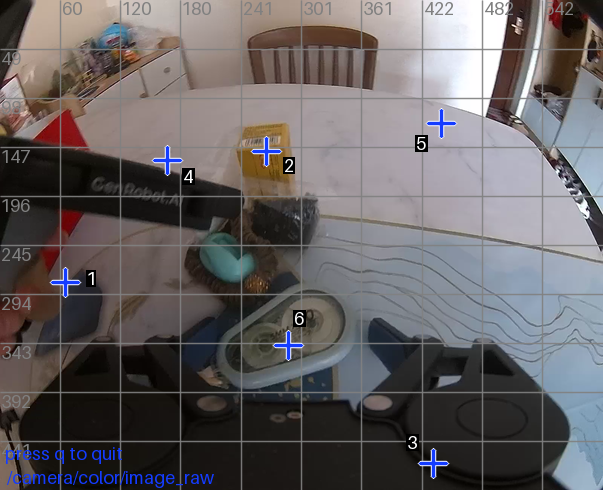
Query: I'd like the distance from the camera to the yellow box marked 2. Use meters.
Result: 0.158
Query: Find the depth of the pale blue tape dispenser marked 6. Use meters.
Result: 0.147
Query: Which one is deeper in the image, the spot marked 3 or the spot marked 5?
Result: spot marked 5
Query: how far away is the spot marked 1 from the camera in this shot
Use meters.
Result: 0.194
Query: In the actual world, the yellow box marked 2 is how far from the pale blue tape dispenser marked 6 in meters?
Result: 0.112
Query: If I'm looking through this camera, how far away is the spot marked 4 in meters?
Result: 0.286
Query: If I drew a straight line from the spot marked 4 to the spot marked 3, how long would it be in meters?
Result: 0.338
